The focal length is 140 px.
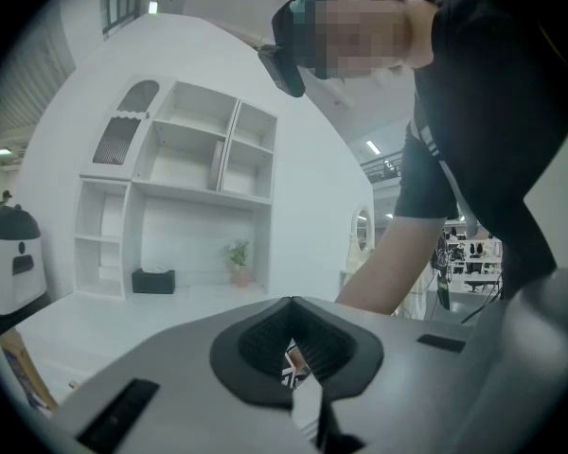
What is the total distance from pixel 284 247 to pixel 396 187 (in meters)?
4.21

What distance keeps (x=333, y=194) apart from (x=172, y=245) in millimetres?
1562

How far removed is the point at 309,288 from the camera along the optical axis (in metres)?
1.23

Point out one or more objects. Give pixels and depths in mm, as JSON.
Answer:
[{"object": "small plant", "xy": [235, 254], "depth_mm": 792}]

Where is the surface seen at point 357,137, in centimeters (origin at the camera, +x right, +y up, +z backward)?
(211.7, 261.1, -348.3)

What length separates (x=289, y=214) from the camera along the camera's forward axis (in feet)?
3.81

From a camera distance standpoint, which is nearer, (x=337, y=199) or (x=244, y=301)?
(x=244, y=301)

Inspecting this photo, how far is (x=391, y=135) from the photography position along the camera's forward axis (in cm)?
307.0

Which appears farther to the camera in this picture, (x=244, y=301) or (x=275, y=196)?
(x=275, y=196)

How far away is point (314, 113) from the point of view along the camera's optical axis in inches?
60.76

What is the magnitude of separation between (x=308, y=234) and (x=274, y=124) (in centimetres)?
92.6

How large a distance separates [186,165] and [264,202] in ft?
1.85

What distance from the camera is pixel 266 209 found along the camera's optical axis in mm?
839

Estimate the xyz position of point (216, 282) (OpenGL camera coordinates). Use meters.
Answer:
(-0.423, -0.345, -0.810)

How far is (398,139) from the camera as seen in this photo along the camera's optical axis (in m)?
3.04

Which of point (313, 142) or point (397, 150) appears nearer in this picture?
point (313, 142)

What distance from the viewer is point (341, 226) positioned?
5.324 feet

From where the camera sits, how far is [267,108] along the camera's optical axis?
110.3 centimetres
